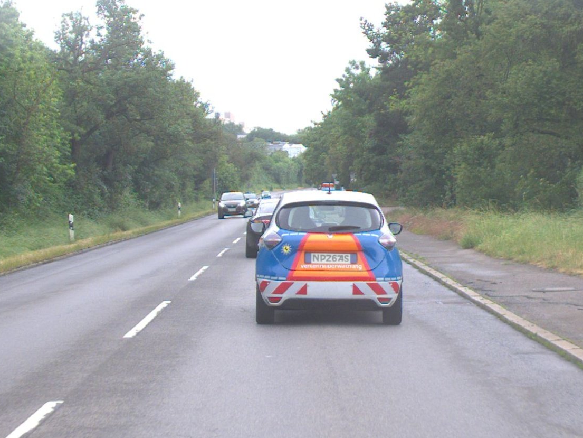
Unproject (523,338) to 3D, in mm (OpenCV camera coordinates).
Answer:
(2415, 1239, 18786)

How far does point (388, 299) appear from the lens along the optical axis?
19.8 metres

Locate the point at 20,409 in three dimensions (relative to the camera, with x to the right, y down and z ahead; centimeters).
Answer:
(-193, 134, 1287)

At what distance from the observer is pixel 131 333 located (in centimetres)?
1955

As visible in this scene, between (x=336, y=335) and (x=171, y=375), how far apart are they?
4478mm

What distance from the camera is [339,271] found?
64.9ft

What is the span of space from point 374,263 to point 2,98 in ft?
136

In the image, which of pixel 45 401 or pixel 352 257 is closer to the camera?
pixel 45 401

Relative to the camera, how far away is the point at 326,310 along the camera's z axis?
19.8 meters

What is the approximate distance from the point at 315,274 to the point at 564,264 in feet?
44.7

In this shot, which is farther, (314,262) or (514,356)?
(314,262)

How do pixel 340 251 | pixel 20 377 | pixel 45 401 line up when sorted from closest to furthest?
pixel 45 401, pixel 20 377, pixel 340 251

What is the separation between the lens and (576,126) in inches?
2002

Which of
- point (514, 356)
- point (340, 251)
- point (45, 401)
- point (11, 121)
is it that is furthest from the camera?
point (11, 121)

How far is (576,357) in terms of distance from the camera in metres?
16.7

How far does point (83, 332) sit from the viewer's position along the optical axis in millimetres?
19918

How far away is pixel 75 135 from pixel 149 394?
58.4 meters

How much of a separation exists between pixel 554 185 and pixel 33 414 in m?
46.4

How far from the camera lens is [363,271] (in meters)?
19.8

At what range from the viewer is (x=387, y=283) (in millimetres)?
19765

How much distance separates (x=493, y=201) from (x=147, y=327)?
36.1 m

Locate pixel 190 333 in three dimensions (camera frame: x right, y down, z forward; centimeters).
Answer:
(-107, 121, 1920)

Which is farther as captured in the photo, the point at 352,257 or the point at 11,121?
the point at 11,121
